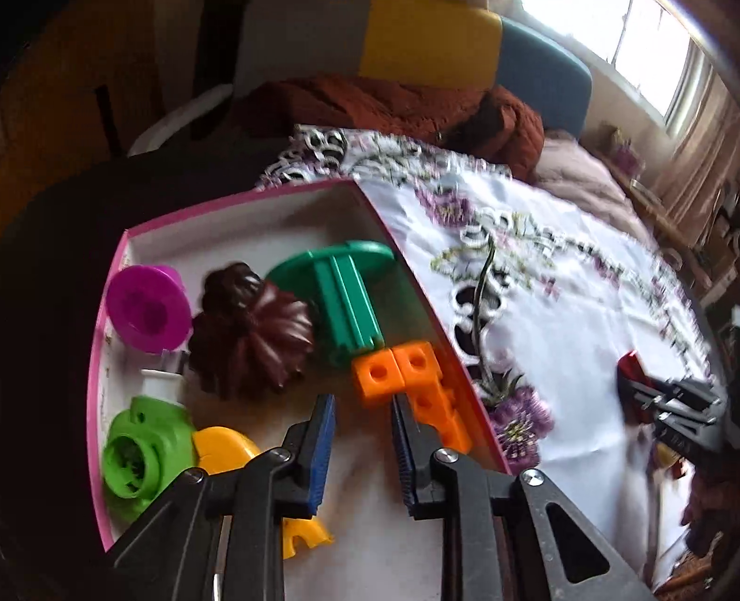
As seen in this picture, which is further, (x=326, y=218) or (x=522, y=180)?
(x=522, y=180)

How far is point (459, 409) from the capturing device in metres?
0.12

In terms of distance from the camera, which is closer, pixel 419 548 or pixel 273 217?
pixel 419 548

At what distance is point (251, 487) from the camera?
5.8 cm

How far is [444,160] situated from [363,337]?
295 mm

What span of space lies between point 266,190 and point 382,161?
150 mm

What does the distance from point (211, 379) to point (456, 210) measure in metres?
0.25

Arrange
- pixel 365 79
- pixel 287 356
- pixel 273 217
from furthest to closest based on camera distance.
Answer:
pixel 365 79 → pixel 273 217 → pixel 287 356

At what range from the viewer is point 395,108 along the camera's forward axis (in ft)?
1.75

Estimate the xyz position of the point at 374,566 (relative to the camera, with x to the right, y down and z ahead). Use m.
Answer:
(0.003, 0.123, 0.091)

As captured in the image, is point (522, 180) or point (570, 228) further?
point (522, 180)

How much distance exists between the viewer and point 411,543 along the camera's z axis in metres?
0.10

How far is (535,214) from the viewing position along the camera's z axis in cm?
30.3

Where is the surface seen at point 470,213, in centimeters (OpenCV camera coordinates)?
(10.0, -8.8, 26.6)

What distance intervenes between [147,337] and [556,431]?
0.26 m

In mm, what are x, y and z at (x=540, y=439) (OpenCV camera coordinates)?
(106, 83, 139)

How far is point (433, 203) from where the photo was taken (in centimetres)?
26.9

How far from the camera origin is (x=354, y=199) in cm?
20.8

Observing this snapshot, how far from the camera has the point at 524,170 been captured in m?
0.50

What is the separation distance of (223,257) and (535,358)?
23.2cm

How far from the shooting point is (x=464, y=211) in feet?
0.88

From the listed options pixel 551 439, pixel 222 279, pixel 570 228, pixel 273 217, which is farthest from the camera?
pixel 570 228

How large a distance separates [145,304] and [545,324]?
272mm
